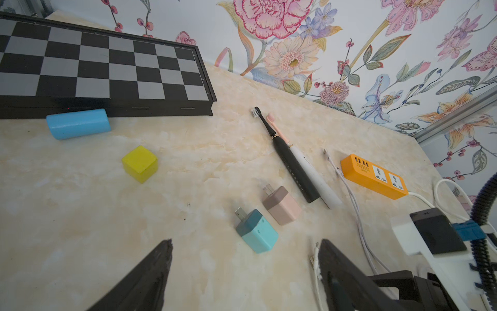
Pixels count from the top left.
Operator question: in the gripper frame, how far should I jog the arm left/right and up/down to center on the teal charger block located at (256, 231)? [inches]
It's 0.5 inches right and 3.6 inches down in the gripper's frame.
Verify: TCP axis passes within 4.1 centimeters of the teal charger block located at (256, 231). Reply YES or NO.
NO
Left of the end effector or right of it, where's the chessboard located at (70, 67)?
left
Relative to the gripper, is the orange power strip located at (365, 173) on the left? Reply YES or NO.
NO
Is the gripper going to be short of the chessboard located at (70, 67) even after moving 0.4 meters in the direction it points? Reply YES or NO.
NO
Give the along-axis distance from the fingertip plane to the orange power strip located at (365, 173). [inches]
10.2 inches.
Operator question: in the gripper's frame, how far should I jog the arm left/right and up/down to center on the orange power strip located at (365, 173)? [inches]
The sideways and vertical offset from the gripper's axis to the orange power strip located at (365, 173) is 10.3 inches right and 4.9 inches down.
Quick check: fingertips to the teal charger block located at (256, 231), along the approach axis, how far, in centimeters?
8.8 centimeters ahead.
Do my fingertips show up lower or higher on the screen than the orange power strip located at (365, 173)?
The fingertips are lower in the frame.
